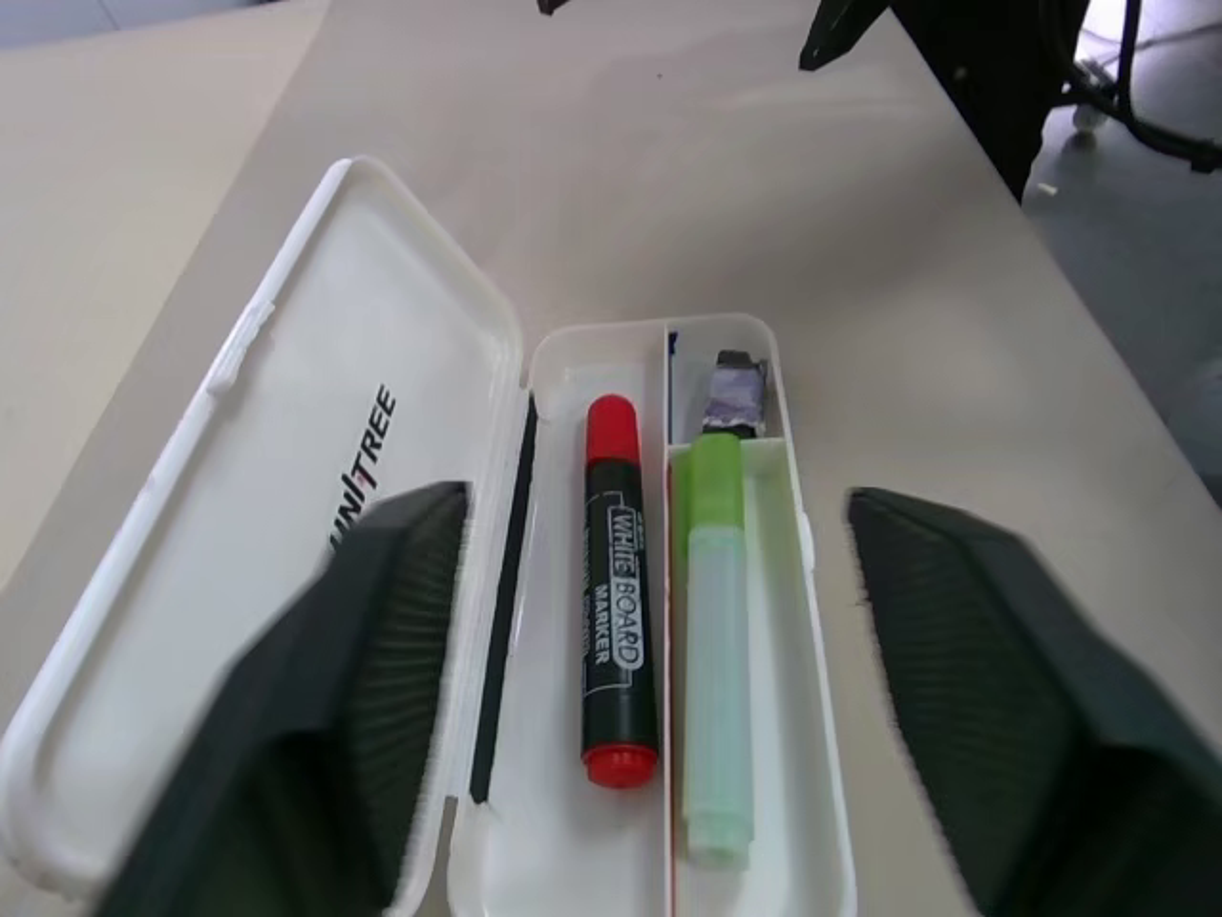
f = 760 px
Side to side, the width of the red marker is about 16 mm.
